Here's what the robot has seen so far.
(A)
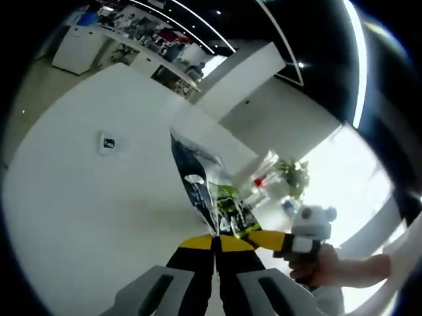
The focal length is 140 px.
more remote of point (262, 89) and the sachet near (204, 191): Point (262, 89)
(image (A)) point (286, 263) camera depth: 16.4 in
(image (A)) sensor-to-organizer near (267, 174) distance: 10.8 in
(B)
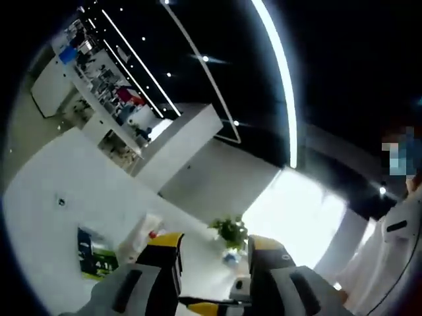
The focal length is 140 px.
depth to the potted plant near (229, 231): 43.4 in
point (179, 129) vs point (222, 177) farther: Point (222, 177)
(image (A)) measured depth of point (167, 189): 9.9 in
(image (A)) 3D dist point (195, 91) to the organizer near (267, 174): 105.9 in
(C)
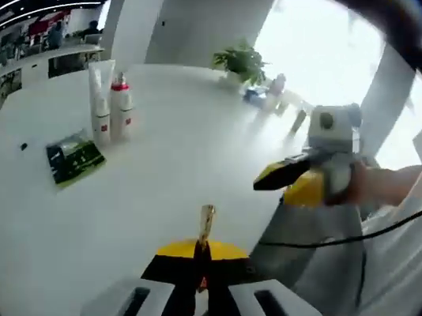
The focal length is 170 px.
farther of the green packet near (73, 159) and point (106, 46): Point (106, 46)
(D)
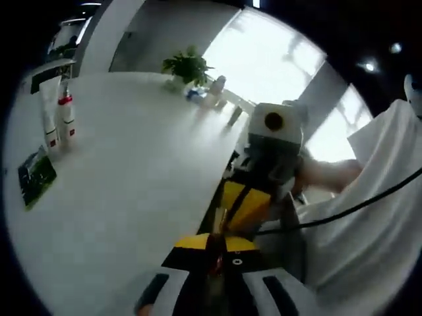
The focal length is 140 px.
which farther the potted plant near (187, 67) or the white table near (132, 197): The potted plant
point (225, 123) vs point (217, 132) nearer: Point (217, 132)
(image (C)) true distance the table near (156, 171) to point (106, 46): 107.7 in
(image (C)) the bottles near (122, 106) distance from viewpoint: 12.2 in
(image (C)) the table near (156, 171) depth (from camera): 12.9 in
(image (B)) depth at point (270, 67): 59.1 in
